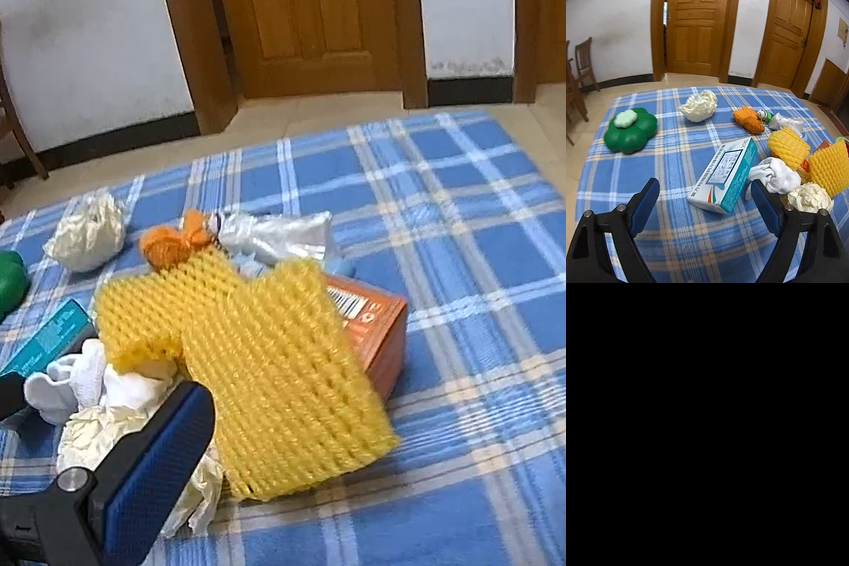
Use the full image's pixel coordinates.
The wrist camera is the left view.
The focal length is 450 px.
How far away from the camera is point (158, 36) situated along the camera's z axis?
5.386ft

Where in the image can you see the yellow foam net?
(278, 384)

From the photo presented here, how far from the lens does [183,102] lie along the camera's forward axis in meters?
1.85

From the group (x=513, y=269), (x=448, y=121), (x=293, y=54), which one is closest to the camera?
(x=513, y=269)

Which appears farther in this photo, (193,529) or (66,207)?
(66,207)

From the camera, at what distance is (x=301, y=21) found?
1755 millimetres

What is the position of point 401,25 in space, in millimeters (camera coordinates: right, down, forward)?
(393, -959, 1440)

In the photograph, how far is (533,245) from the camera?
9.46 inches

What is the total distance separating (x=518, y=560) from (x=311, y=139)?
375 millimetres

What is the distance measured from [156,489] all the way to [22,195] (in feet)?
8.25

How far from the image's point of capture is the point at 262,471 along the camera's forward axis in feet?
0.49

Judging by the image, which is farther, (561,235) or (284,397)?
(561,235)

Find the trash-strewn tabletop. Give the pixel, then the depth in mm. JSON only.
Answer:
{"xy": [470, 555], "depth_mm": 137}

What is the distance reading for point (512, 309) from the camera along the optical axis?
213 mm

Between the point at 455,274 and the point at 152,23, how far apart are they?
1.84 m

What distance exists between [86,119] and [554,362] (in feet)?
7.43

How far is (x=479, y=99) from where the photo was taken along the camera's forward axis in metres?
1.57

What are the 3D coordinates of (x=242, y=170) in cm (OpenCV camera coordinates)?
(-3.9, -9.9, 39.7)

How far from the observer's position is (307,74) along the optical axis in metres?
1.92
